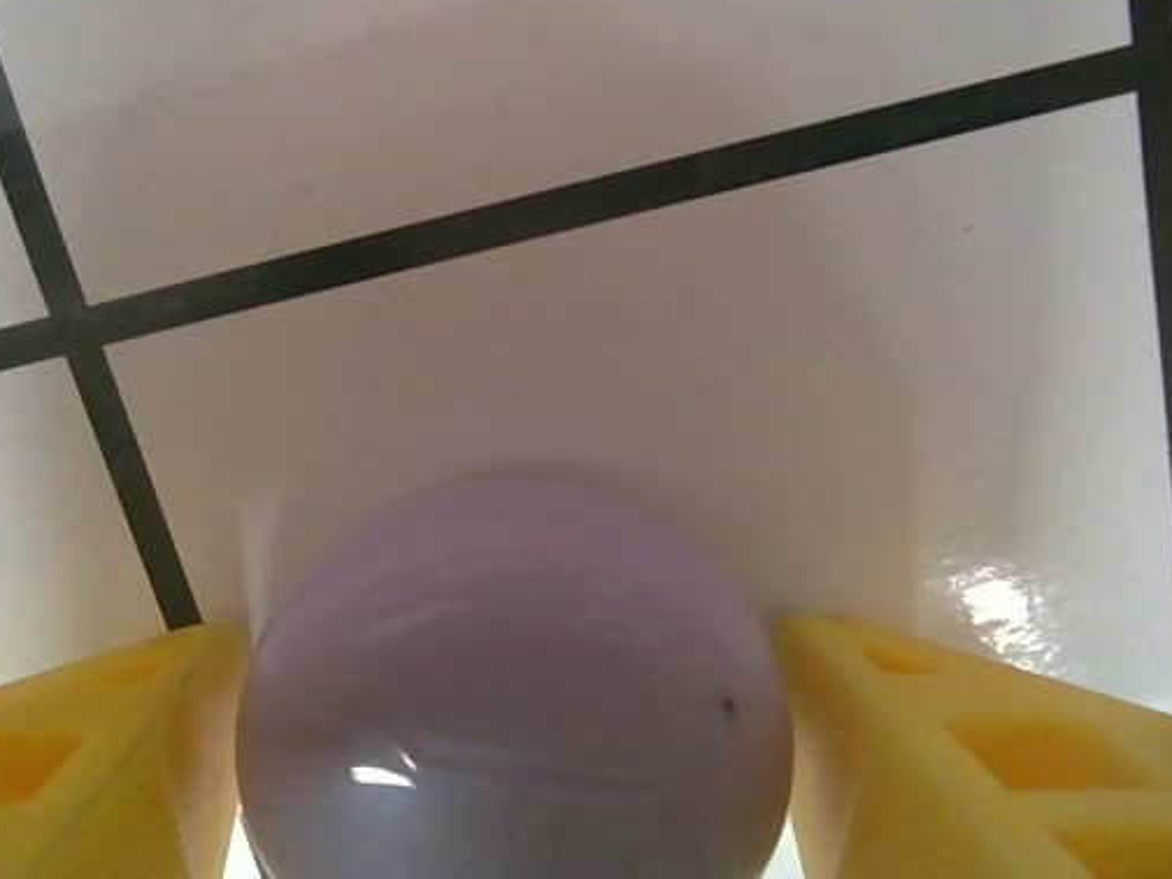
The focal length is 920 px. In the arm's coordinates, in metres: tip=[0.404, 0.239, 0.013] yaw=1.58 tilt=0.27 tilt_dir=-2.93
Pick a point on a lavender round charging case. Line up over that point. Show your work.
Lavender round charging case: pixel (512, 682)
Going straight down, the gripper lands at: (510, 669)
Error right in the picture ≈ 0.001 m
Error up in the picture ≈ 0.009 m
Picture right, in the arm's axes = (cos(yaw), sin(yaw)) = (cos(1.58), sin(1.58)) = (-0.009, 1.000)
Picture up, in the arm's axes = (-sin(yaw), cos(yaw)) = (-1.000, -0.009)
Move = error right · picture right + error up · picture up = 0.001 · (-0.009, 1.000) + 0.009 · (-1.000, -0.009) = (-0.009, 0.001) m
Target = tip + move = (0.404, 0.239) + (-0.009, 0.001) = (0.395, 0.240) m
Distance to move = √((-0.009)² + 0.001²) = 0.009 m
Lined up before moving (within 0.02 m)? 0.009 < 0.02, so yes
